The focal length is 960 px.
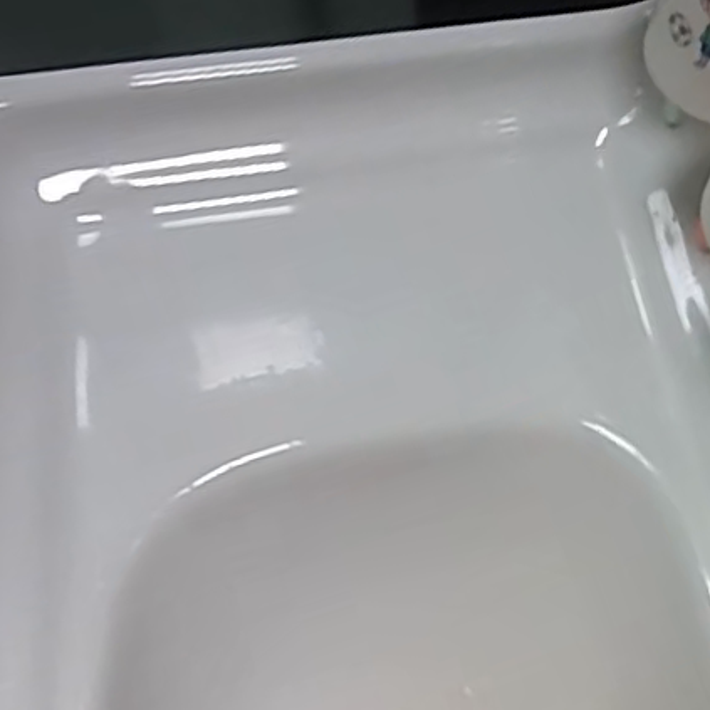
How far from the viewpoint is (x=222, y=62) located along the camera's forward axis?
539mm

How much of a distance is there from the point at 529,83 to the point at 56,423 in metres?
0.31

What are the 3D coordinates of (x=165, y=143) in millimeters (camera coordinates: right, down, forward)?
(-98, -114, 530)

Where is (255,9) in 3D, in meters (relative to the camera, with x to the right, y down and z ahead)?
(-0.080, -0.288, 0.807)

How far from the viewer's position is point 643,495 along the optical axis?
48.8 centimetres

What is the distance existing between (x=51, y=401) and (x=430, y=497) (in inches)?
7.87

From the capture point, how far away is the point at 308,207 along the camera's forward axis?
1.759ft

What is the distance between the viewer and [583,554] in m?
0.51

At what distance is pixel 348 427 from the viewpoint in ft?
1.72

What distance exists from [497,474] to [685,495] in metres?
0.10

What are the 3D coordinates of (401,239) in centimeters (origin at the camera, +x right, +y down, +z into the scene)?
(2.7, -6.5, 53.4)

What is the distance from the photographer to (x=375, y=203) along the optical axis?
53.6 centimetres

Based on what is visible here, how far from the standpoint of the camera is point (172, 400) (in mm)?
534

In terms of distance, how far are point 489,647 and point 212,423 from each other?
0.19 m

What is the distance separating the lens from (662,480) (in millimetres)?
485

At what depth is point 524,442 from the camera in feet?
1.65

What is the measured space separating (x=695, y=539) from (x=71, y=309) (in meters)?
0.34

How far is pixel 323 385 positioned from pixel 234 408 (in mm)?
48
